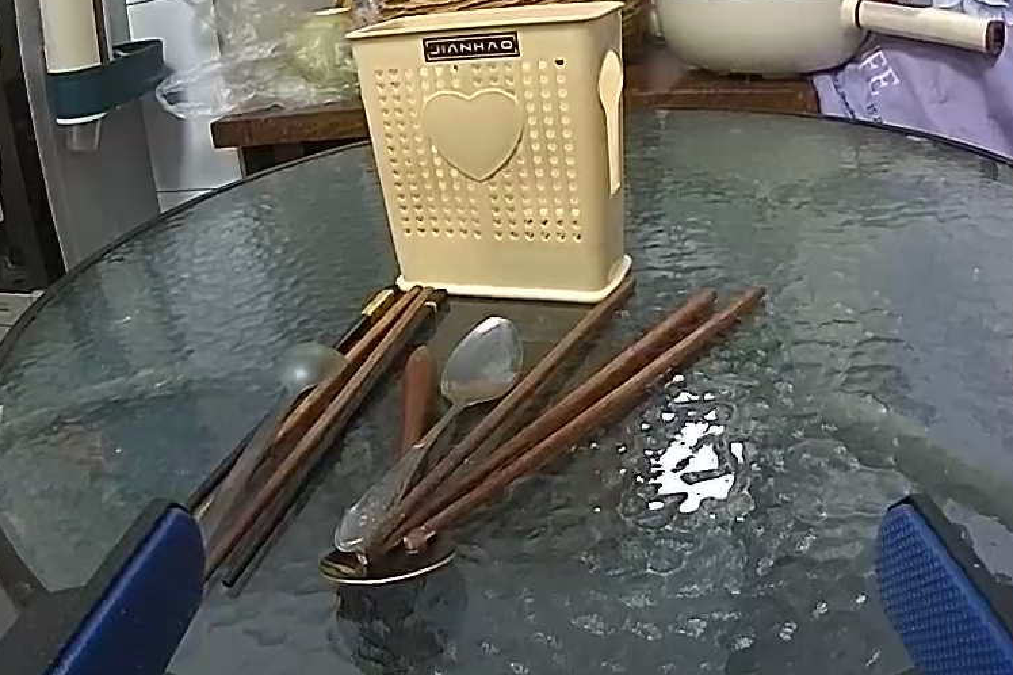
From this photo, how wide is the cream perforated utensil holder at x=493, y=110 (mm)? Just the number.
136
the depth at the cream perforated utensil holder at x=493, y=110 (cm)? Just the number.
42.8
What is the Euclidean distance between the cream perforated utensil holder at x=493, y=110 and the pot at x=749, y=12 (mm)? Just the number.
591
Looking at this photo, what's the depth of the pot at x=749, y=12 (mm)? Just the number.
911
